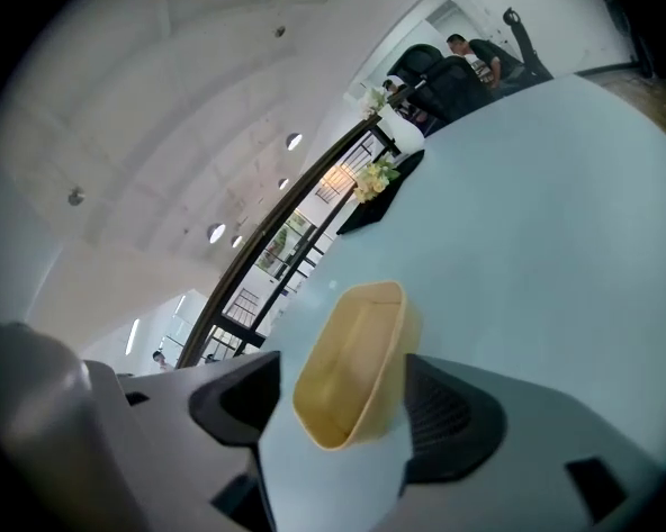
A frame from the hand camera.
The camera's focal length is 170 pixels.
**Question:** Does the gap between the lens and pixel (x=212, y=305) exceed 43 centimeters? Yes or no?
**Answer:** Yes.

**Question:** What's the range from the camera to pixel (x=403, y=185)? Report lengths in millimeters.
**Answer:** About 450 millimeters.

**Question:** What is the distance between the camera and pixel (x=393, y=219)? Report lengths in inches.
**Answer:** About 14.7 inches.

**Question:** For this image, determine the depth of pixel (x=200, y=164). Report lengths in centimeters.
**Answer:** About 319.7 centimeters.

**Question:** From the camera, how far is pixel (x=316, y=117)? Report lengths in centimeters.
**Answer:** About 396.1 centimeters.

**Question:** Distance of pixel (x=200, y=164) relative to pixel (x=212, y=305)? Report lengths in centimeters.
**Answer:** About 450.8 centimeters.

